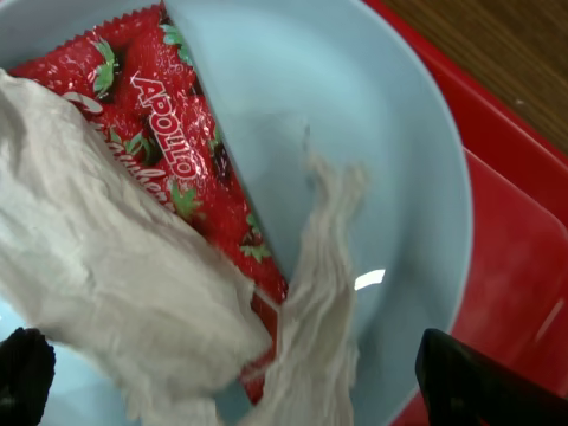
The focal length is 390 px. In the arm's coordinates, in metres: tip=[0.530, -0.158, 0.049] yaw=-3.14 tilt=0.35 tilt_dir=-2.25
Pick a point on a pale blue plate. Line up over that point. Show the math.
Pale blue plate: pixel (375, 130)
Going straight down, the gripper lands at: (212, 306)
Offset right in the image ≈ 0.058 m
Offset up in the image ≈ 0.056 m
Image right, in the arm's axes = (cos(yaw), sin(yaw)) = (cos(-3.14), sin(-3.14)) = (-1.000, -0.002)
Image up, in the arm's axes = (-sin(yaw), cos(yaw)) = (0.002, -1.000)
Move = offset right · image right + offset up · image up = 0.058 · (-1.000, -0.002) + 0.056 · (0.002, -1.000) = (-0.058, -0.056) m
New position = tip + move = (0.530, -0.158) + (-0.058, -0.056) = (0.472, -0.214) m
Distance to move = √((-0.058)² + (-0.056)²) = 0.081 m
Lined up already (within 0.02 m)? 0.081 ≥ 0.02, so no
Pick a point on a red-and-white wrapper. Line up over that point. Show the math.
Red-and-white wrapper: pixel (175, 141)
Going straight down, the gripper lands at: (212, 306)
Offset right in the image ≈ -0.009 m
Offset up in the image ≈ 0.051 m
Image right, in the arm's axes = (cos(yaw), sin(yaw)) = (cos(-3.14), sin(-3.14)) = (-1.000, -0.002)
Image up, in the arm's axes = (-sin(yaw), cos(yaw)) = (0.002, -1.000)
Move = offset right · image right + offset up · image up = -0.009 · (-1.000, -0.002) + 0.051 · (0.002, -1.000) = (0.009, -0.051) m
New position = tip + move = (0.530, -0.158) + (0.009, -0.051) = (0.539, -0.209) m
Distance to move = √(0.009² + (-0.051)²) = 0.052 m
Lined up already (within 0.02 m)? 0.052 ≥ 0.02, so no
